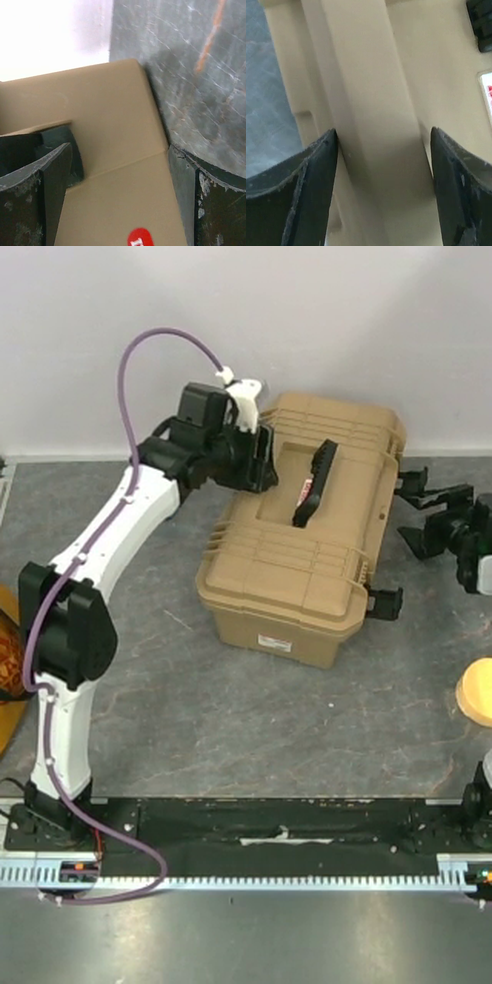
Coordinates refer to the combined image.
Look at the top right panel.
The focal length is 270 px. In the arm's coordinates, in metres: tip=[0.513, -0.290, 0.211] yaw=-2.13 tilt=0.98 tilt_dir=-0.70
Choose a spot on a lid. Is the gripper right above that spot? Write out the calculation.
Lid: at (370, 74)
Spot straight below the gripper: (384, 137)
Error right in the picture ≈ -0.010 m
Error up in the picture ≈ 0.031 m
Picture right, in the arm's axes = (cos(yaw), sin(yaw)) = (cos(-2.13), sin(-2.13)) = (-0.531, -0.848)
Picture up, in the arm's axes = (-sin(yaw), cos(yaw)) = (0.848, -0.531)
Move = error right · picture right + error up · picture up = -0.010 · (-0.531, -0.848) + 0.031 · (0.848, -0.531) = (0.032, -0.008) m
Goal = tip + move = (0.513, -0.290) + (0.032, -0.008) = (0.545, -0.298) m
Distance to move = √(0.032² + (-0.008)²) = 0.033 m
Lined up (within 0.02 m)? 0.033 ≥ 0.02, so no
